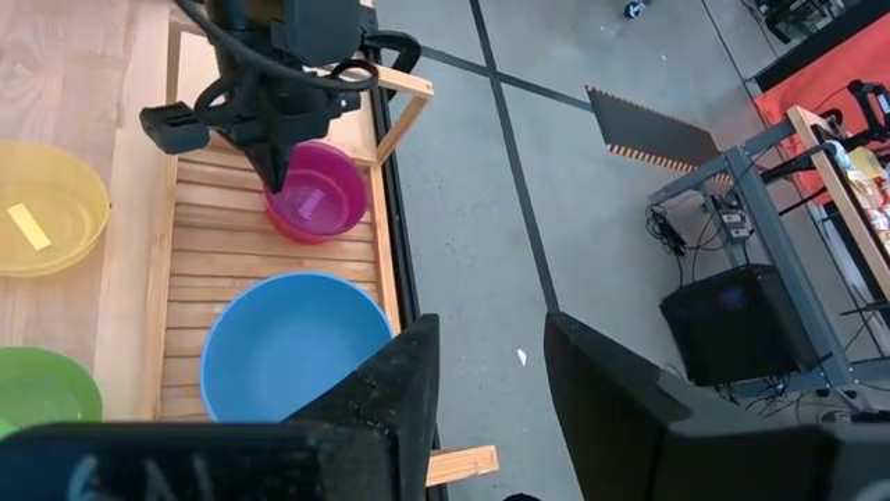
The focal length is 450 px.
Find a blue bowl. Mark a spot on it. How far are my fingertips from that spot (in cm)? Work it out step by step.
Where the fingertips would meet: at (490, 331), depth ≈ 10.9 cm
Blue bowl: at (298, 331), depth ≈ 41.0 cm
Ahead = object depth − fingertip depth = 41.0 − 10.9 = 30.1 cm
Right of the fingertips ≈ -14.7 cm
Down from the fingertips ≈ 5.2 cm
Straight-line distance = √(ahead² + right² + down²) = √(30.1² + (-14.7)² + 5.2²) = 33.9 cm
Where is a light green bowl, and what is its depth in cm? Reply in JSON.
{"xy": [47, 387], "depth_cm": 36.4}
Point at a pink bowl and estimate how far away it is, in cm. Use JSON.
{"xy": [316, 209], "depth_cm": 54.6}
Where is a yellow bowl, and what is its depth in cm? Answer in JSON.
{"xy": [53, 195], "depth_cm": 41.8}
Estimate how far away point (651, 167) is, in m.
2.82
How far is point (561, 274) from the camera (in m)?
2.02
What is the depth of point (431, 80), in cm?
209.0
